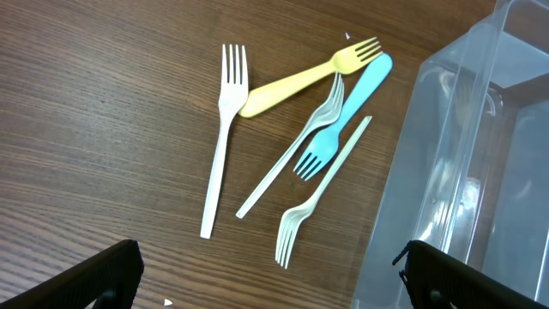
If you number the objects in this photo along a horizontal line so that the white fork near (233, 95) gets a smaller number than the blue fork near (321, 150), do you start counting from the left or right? Left
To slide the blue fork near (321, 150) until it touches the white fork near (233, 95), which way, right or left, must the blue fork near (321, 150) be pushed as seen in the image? Left
